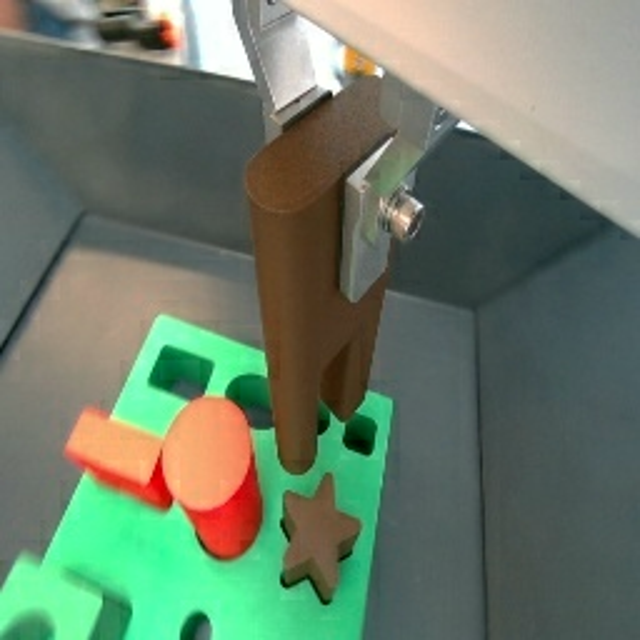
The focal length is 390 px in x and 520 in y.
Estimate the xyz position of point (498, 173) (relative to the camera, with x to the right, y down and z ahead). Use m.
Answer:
(0.179, -0.106, 0.373)

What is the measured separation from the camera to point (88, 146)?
1.437ft

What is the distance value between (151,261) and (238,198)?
121 mm

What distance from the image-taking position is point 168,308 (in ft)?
1.423

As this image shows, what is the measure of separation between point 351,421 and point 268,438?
76mm

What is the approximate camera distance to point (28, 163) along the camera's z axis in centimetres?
45.4

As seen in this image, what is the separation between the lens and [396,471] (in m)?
0.369

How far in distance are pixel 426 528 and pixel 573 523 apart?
11.4 centimetres

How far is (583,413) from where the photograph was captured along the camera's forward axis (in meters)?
0.321

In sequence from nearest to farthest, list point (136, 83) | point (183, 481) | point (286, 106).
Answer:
point (286, 106)
point (183, 481)
point (136, 83)

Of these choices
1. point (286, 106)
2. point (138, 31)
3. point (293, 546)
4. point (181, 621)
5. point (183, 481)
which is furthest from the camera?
point (138, 31)

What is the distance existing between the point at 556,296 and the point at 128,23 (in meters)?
0.500

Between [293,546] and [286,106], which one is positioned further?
[293,546]

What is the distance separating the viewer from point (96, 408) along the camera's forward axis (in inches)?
14.90

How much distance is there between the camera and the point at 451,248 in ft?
1.386

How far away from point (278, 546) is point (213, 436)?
10.9 cm

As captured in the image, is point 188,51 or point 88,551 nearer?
point 88,551

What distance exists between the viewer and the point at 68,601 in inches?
8.83

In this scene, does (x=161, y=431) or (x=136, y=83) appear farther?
(x=136, y=83)

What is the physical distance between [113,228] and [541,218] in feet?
1.586

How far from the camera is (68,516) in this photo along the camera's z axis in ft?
0.957

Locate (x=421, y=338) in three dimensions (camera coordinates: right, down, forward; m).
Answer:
(0.121, 0.016, 0.435)

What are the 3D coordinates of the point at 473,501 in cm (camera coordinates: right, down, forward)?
(15.0, 12.7, 36.1)
